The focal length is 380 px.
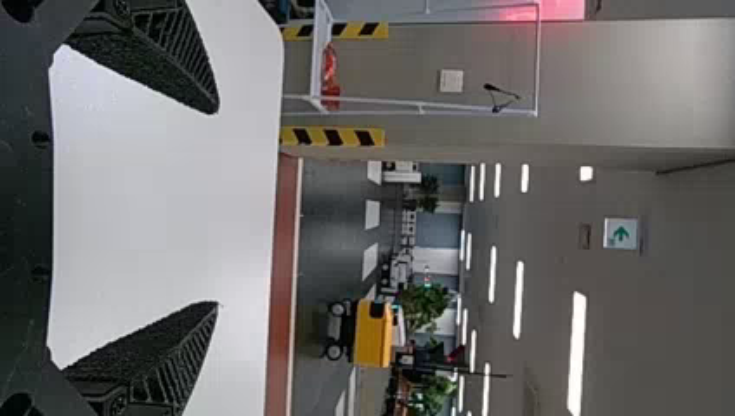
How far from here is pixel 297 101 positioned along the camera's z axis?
2.192 meters

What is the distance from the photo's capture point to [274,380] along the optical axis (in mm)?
2898

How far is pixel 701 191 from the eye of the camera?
223.0 centimetres

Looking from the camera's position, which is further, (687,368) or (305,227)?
(305,227)

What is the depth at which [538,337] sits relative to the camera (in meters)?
5.174

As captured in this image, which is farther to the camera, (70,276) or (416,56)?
(416,56)

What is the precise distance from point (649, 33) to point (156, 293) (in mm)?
2509

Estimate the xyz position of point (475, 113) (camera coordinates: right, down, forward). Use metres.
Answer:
(0.579, -0.498, 2.008)

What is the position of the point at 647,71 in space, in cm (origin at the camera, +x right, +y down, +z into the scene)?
(145.8, -70.2, 193.6)

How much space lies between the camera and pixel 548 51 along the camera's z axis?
79.60 inches

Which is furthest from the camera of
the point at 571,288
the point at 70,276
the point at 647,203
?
the point at 571,288

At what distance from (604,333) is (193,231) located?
12.737 ft

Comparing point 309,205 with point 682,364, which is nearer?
point 682,364

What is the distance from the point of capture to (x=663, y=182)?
259.5 cm

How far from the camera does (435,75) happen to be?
83.58 inches

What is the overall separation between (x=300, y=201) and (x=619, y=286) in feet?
9.123

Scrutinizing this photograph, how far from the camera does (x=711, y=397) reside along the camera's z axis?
2.113 metres

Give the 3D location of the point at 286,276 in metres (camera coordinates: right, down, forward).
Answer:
(-0.649, 0.563, 3.020)

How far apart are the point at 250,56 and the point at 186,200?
0.756ft

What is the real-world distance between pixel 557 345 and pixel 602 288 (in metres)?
1.393

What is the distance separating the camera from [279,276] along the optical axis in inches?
113.50

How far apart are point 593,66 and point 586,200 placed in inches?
87.83

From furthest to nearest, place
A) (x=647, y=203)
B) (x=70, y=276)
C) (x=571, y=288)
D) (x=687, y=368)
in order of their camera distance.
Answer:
(x=571, y=288)
(x=647, y=203)
(x=687, y=368)
(x=70, y=276)
